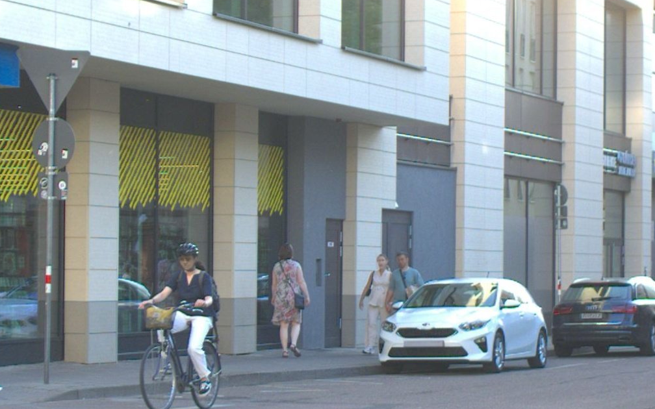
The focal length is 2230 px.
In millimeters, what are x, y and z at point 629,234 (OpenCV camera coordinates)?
(7861, 778, 58438)

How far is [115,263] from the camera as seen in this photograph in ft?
97.8

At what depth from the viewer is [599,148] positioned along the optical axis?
5233cm

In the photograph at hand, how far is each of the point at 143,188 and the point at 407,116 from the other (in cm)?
655

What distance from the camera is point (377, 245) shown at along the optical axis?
38.7 metres

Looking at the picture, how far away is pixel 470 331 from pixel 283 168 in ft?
16.3

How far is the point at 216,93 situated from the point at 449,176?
13.4 m

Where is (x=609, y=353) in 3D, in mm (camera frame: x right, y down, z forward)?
(5155, 2715, 40938)

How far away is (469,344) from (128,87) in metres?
6.69

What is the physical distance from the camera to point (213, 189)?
3368cm

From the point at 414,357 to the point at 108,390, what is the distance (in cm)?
713

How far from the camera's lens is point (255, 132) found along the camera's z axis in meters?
34.2

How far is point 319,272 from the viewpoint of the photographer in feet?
121

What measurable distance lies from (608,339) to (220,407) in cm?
1871

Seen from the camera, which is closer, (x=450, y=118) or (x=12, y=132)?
(x=12, y=132)

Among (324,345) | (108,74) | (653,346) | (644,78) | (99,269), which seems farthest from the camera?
(644,78)

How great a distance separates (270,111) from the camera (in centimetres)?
3336

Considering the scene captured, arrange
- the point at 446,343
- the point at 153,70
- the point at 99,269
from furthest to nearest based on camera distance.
the point at 446,343
the point at 99,269
the point at 153,70

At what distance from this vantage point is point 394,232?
39.4 metres

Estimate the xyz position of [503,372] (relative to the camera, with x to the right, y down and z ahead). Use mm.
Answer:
(2557, 2444, 32580)

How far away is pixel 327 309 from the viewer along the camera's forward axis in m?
34.3

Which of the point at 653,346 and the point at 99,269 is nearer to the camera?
the point at 99,269

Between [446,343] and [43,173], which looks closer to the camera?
[43,173]
